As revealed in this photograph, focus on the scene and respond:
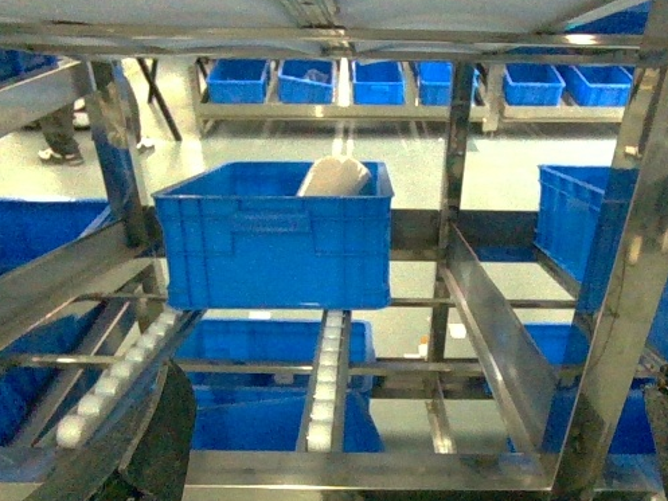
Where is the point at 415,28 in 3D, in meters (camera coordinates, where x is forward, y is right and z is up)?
(0.531, 0.080, 0.214)

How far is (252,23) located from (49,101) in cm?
52.1

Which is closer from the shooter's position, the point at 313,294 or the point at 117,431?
the point at 117,431

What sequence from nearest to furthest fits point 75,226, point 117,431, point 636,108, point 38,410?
point 117,431 → point 636,108 → point 38,410 → point 75,226

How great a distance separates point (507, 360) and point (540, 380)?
100 mm

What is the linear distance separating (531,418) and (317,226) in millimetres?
361

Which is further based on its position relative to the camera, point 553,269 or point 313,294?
point 553,269

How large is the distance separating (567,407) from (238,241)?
1.568 ft

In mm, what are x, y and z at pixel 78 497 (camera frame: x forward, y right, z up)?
(74, -34, -33)

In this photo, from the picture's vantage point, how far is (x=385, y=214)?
0.73m

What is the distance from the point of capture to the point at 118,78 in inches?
40.06

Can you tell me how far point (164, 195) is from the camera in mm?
758

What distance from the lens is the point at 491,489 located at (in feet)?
1.43

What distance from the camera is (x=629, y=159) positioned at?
0.31 meters

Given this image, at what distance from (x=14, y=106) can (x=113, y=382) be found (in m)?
0.46

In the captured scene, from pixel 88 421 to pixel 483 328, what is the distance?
48.6cm

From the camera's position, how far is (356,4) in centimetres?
41.7

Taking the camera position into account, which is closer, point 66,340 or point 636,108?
point 636,108

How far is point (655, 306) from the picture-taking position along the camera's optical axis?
1.124 ft

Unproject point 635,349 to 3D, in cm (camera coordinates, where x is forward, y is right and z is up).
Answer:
(35.8, 20.7, -6.9)

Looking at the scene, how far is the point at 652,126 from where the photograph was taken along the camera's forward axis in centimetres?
29.4

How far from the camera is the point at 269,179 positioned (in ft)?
3.60

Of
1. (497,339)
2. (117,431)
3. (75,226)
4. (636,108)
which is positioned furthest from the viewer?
(75,226)
